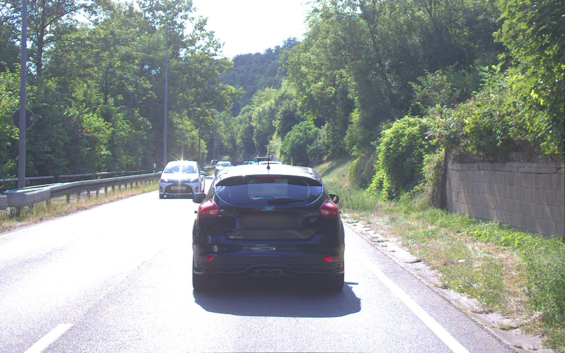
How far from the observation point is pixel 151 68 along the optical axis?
259ft

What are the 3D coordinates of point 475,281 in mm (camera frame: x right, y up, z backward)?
(2362, -1308, -12245)

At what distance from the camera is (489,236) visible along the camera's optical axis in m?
19.4

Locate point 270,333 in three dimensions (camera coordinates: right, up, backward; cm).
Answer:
(-9, -143, -903)

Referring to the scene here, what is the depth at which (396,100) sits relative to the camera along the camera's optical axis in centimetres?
4910

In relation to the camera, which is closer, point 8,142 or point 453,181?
point 453,181

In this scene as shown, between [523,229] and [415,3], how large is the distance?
104 ft

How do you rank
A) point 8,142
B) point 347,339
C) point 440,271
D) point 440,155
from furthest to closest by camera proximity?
point 8,142 → point 440,155 → point 440,271 → point 347,339

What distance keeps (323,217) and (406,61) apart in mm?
38904

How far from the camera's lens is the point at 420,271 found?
14392mm

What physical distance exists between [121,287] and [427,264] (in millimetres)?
4932

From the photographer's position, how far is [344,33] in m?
49.9

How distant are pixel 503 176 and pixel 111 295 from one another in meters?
11.5

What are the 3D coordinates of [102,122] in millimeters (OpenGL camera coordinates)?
(-9658, 2691, -54587)

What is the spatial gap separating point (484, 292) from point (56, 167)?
117 ft

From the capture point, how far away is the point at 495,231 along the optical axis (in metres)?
18.9

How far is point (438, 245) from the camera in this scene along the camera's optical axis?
1765 cm

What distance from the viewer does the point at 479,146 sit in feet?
72.6

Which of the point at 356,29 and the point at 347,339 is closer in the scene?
the point at 347,339

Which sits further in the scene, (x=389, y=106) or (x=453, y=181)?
(x=389, y=106)

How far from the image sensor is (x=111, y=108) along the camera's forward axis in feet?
211

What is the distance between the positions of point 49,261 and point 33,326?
590 centimetres

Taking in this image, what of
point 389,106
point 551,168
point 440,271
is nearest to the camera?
point 440,271
